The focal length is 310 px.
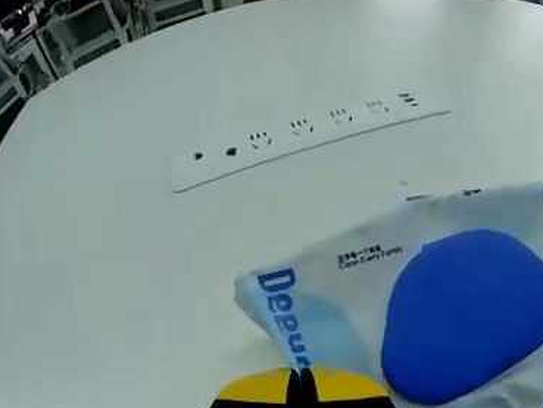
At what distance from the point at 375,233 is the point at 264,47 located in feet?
1.371

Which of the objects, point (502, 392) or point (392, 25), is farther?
point (392, 25)

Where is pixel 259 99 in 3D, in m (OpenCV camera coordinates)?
(-0.016, -0.122, 0.352)

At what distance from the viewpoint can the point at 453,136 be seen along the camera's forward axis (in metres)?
0.269

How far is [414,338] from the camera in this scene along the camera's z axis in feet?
0.397

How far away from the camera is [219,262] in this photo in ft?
0.735

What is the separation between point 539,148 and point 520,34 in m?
0.488

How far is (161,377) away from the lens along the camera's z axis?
6.93 inches

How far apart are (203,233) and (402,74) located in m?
0.311

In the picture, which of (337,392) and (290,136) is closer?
(337,392)

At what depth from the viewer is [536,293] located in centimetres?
10.8

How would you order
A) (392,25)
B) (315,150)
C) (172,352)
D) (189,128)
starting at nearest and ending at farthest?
(172,352) → (315,150) → (189,128) → (392,25)

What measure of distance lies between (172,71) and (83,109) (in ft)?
0.584

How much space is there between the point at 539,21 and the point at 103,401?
1255mm

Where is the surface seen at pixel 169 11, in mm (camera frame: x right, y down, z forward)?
(-945, -1705, 2279)

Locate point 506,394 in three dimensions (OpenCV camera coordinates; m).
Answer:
(0.104, 0.085, 0.090)

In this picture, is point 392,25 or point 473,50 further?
point 392,25

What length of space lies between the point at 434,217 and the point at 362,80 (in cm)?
26.4

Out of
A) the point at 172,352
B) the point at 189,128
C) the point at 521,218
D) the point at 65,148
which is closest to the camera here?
the point at 521,218

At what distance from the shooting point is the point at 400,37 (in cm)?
43.6

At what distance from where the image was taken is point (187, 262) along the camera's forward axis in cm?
22.9

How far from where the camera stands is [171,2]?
223.9cm

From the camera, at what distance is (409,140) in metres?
0.273
